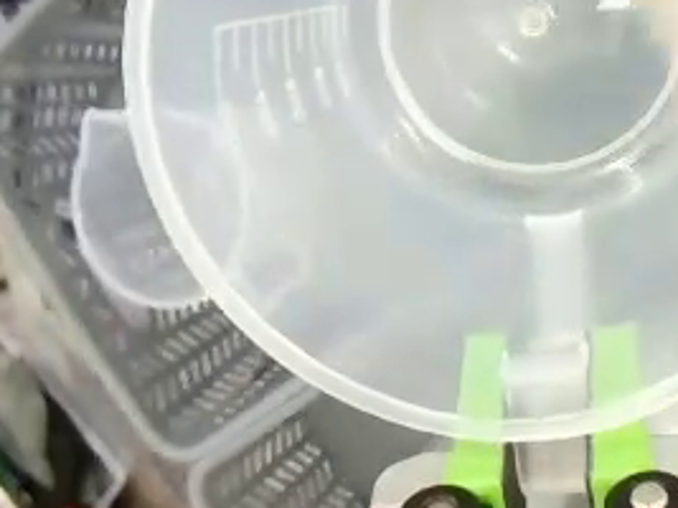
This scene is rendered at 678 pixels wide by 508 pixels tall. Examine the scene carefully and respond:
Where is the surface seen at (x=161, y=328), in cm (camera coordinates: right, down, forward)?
(-9.8, 4.2, 50.1)

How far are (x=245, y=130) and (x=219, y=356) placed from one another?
401mm

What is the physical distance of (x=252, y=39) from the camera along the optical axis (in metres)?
0.138

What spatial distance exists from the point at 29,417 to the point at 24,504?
6.96 inches

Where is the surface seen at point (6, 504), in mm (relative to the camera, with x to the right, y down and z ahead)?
(-655, 494, 1688)

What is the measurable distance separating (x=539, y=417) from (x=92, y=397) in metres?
1.675

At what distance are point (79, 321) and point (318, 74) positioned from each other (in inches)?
13.03

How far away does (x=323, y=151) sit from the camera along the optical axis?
0.522 feet

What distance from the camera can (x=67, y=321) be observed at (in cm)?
45.8

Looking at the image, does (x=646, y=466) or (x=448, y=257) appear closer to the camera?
(x=646, y=466)

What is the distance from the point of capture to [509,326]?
0.144 m

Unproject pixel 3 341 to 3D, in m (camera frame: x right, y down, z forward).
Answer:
(-0.644, 0.177, 1.692)

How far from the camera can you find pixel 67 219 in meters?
0.477

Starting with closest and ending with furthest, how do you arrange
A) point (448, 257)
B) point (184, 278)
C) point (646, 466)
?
point (646, 466) < point (448, 257) < point (184, 278)

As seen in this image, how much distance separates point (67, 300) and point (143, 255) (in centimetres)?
4.6

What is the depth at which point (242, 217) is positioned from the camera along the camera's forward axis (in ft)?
0.432

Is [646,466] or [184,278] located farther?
[184,278]

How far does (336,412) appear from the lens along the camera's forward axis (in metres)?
0.551

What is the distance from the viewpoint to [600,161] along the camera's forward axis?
179mm

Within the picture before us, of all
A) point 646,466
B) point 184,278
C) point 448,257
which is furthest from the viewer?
point 184,278

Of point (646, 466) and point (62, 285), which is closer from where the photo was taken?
point (646, 466)

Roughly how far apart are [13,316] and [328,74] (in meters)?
1.719

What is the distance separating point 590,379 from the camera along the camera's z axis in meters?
0.120
